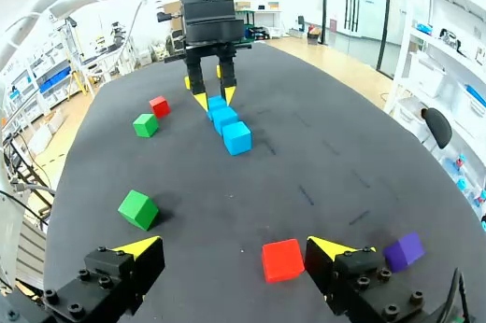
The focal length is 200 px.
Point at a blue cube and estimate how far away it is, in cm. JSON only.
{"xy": [236, 133], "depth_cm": 25.5}
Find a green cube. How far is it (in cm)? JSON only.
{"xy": [136, 207], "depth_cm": 18.6}
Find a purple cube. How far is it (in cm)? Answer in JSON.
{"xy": [402, 251], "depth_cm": 13.3}
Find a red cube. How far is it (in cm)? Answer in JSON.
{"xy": [282, 257], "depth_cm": 14.7}
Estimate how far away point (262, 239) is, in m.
0.189
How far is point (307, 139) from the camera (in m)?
0.283
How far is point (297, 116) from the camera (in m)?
0.324
